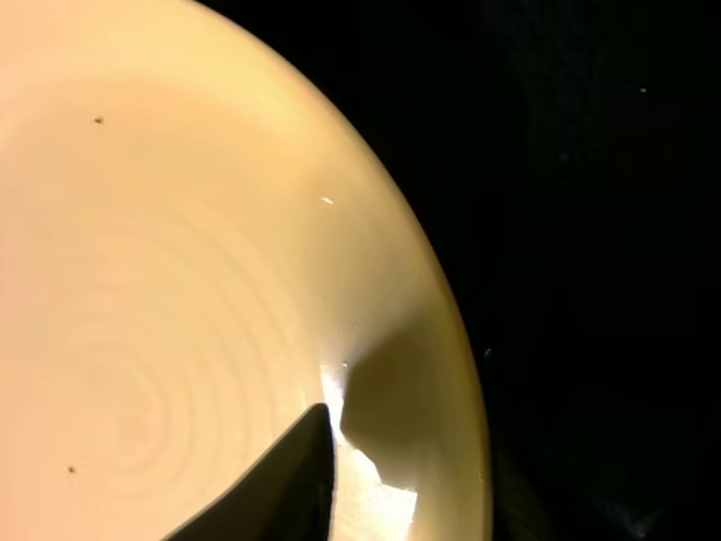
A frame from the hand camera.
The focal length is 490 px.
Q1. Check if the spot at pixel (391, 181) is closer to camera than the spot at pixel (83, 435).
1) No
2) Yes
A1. 2

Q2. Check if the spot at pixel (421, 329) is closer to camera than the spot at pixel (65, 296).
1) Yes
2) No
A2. 1

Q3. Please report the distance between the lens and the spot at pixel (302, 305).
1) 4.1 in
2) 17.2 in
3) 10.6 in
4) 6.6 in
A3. 1

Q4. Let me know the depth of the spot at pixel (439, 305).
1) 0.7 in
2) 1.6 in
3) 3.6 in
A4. 3

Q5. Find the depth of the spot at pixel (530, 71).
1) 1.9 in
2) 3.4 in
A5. 2

